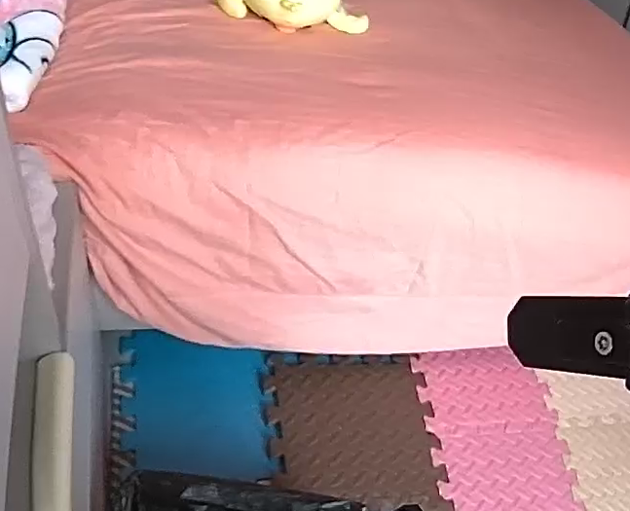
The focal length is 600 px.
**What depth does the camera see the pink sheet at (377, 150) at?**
Approximately 84.0 cm

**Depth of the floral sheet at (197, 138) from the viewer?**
I don't see any floral sheet in this image.

